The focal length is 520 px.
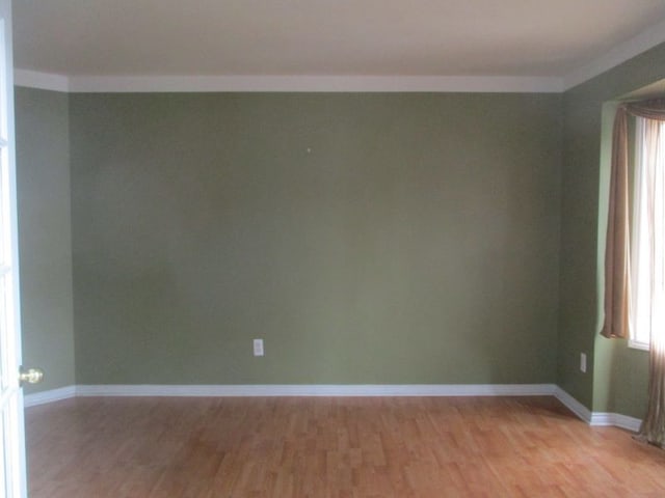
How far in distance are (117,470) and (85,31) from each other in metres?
2.49

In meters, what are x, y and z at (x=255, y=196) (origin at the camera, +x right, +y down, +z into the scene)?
(-0.59, -0.40, 3.98)

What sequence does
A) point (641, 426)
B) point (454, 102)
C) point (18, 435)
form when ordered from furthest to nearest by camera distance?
point (454, 102) > point (641, 426) > point (18, 435)

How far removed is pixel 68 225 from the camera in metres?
4.01

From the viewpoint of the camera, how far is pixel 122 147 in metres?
3.98

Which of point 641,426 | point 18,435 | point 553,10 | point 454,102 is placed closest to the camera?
point 18,435

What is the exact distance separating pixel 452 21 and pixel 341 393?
274 cm

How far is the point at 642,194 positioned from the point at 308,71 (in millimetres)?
2402

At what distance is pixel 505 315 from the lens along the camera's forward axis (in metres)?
4.03

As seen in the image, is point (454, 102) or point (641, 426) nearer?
point (641, 426)

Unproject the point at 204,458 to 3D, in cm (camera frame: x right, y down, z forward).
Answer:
(-76, 123, 306)

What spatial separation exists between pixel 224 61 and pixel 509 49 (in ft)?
6.07

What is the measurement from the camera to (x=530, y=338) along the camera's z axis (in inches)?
159

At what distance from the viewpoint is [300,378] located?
4.05 m

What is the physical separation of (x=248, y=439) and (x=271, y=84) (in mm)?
2539

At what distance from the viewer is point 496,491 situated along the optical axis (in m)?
2.70

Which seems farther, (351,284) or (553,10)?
(351,284)

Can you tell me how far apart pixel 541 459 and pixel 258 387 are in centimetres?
208

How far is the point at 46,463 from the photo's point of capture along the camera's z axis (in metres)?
3.04

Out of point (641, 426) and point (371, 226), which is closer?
point (641, 426)

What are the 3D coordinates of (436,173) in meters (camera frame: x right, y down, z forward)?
(0.80, -0.58, 3.98)

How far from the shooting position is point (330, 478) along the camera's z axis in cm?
282

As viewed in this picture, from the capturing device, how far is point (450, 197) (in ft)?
13.1
